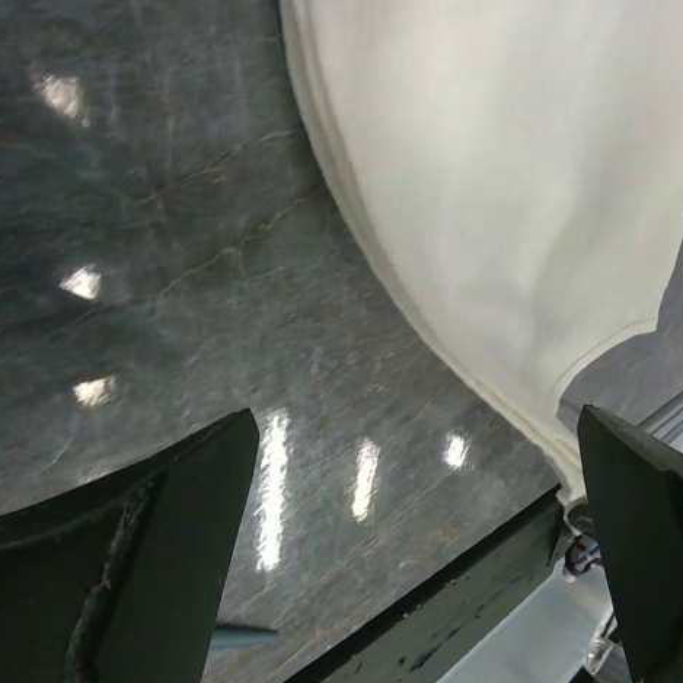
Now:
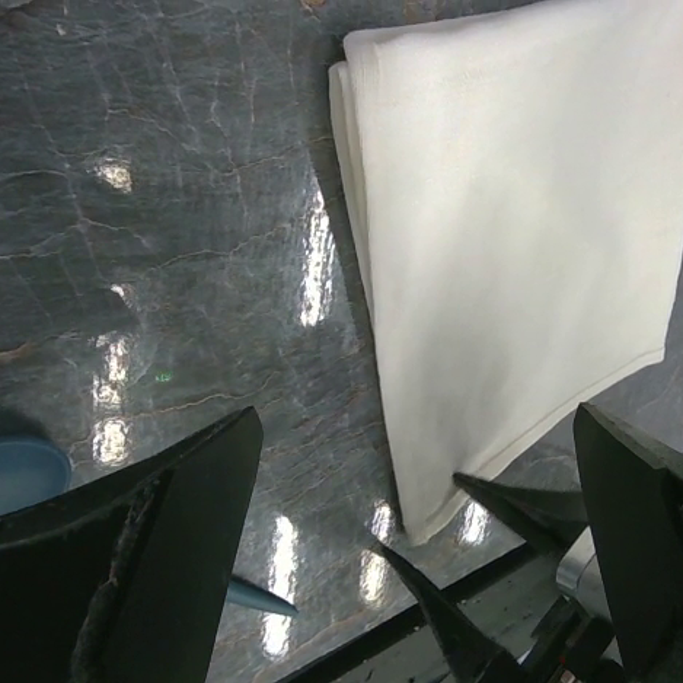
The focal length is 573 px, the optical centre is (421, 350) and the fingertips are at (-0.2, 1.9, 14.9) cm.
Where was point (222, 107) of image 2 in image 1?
[125, 115]
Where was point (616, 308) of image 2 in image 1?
[619, 270]
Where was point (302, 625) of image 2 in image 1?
[285, 644]
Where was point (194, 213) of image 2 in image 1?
[105, 254]
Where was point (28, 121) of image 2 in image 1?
out of view
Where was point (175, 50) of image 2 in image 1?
[44, 44]
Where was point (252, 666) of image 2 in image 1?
out of view
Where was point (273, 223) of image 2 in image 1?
[212, 250]
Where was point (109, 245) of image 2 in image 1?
out of view
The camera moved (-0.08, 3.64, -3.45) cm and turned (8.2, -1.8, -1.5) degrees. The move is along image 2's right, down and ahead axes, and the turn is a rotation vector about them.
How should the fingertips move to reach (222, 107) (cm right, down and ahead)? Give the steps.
In image 1: (125, 115)
Lens distortion: small
Without the rotation = (125, 115) rotated by (-8.2, 1.8, 1.5) degrees = (165, 202)
Shift in y = 202 − 107 = 95 px
Pixels from centre = 202 − 350 = -148 px
Depth = (focal length × move down − pixels from centre × move ahead) / shift = (573 × 3.64 − (-148) × (-3.45)) / 95 = (2085.72 − 510.6) / 95 = 1575.12 / 95 = 16.6 cm
Right of the camera = (x − centre x) × depth / focal length = (222 − 421) × 16.6 / 573 = -5.8 cm
Down from the camera = (y − centre y) × depth / focal length = (107 − 350) × 16.6 / 573 = -7.0 cm
Offset = (right, down, depth) − fingertips = (-5.8, -7.0, 16.6) − (-0.2, 1.9, 14.9) = (-5.6, -8.9, 1.7) cm
Between the fingers? no
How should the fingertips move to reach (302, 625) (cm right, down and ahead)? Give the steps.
In image 1: (285, 644)
Lens distortion: small
Without the rotation = (285, 644) rotated by (-8.2, 1.8, 1.5) degrees = (283, 750)
Shift in y = 750 − 625 = 125 px
Pixels from centre = 750 − 350 = 400 px
Depth = (focal length × move down − pixels from centre × move ahead) / shift = (573 × 3.64 − 400 × (-3.45)) / 125 = (2085.72 − (-1380)) / 125 = 3465.72 / 125 = 27.7 cm
Right of the camera ≈ -5.9 cm
Down from the camera ≈ 13.5 cm
Offset = (right, down, depth) − fingertips = (-5.9, 13.5, 27.7) − (-0.2, 1.9, 14.9) = (-5.7, 11.6, 12.8) cm
Between the fingers? no
